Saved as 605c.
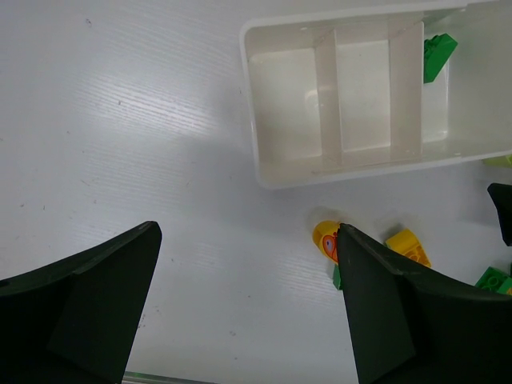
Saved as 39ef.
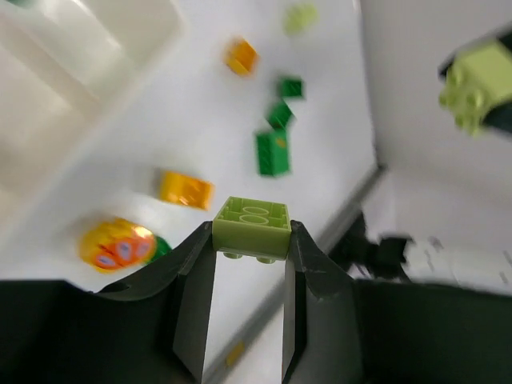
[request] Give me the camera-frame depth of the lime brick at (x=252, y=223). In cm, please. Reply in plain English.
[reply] The lime brick at (x=252, y=223) sits about 13.5 cm away.
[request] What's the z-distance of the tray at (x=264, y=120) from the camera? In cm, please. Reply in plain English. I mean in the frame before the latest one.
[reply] About 36.0 cm.
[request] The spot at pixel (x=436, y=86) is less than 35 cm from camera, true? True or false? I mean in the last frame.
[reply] False.
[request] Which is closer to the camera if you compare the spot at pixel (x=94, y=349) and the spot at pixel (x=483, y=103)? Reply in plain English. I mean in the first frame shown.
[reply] Pretty sure it's the spot at pixel (x=94, y=349).
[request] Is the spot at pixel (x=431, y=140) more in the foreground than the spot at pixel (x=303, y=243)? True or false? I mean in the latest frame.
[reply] False.
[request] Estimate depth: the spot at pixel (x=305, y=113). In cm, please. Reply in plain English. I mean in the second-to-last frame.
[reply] Estimated at 36.4 cm.
